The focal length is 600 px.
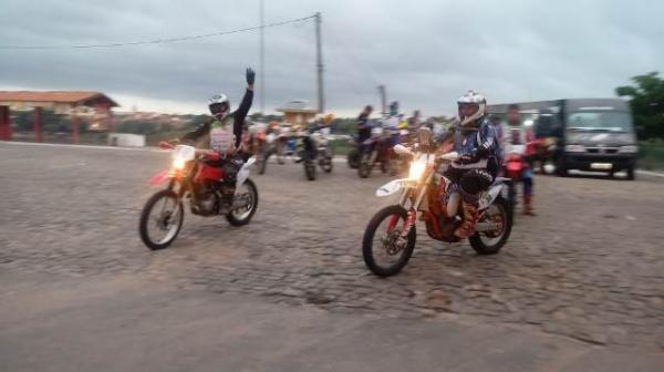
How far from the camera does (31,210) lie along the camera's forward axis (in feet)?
28.6

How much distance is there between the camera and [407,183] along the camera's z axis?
5438mm

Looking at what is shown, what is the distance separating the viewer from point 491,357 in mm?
3637

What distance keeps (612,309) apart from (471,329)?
1.26m

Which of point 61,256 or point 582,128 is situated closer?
point 61,256

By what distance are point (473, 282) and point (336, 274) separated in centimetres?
120

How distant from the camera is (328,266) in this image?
575 centimetres

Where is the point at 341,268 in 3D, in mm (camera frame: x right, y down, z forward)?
(88, 773, 5668)

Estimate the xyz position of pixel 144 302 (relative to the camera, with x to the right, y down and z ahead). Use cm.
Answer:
(-143, 89, 461)

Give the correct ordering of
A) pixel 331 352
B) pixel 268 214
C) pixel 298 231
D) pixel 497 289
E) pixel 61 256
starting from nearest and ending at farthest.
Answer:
1. pixel 331 352
2. pixel 497 289
3. pixel 61 256
4. pixel 298 231
5. pixel 268 214

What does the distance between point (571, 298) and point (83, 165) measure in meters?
14.9

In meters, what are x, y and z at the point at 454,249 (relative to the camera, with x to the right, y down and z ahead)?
(1.32, 0.69, 6.52)

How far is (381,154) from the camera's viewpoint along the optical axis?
14.7 m

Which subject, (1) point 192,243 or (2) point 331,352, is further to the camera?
(1) point 192,243

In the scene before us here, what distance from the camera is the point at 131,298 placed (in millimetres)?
4723

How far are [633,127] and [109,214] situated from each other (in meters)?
14.8

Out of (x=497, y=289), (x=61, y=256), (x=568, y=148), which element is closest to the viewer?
(x=497, y=289)

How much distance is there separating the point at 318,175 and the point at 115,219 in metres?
7.42

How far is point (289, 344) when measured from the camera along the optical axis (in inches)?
149

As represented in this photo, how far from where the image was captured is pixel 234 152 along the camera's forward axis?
24.9 feet

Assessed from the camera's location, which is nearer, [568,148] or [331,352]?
[331,352]

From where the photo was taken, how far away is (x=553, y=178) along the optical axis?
15.9 m

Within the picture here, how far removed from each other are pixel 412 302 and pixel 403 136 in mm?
10428
